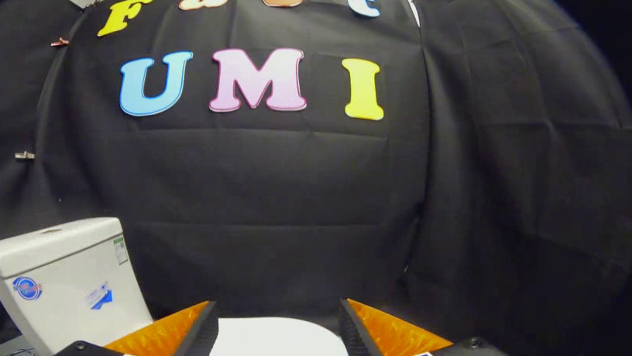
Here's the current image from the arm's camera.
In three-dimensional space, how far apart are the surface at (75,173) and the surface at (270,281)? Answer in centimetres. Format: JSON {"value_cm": 104.0}
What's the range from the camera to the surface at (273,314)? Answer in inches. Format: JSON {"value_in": 37.1}
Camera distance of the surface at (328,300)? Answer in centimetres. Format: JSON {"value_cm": 99.2}
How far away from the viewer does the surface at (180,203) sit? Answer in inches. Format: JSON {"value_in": 32.9}
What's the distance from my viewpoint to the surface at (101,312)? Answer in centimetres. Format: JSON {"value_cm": 27.0}
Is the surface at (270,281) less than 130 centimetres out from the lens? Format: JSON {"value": true}
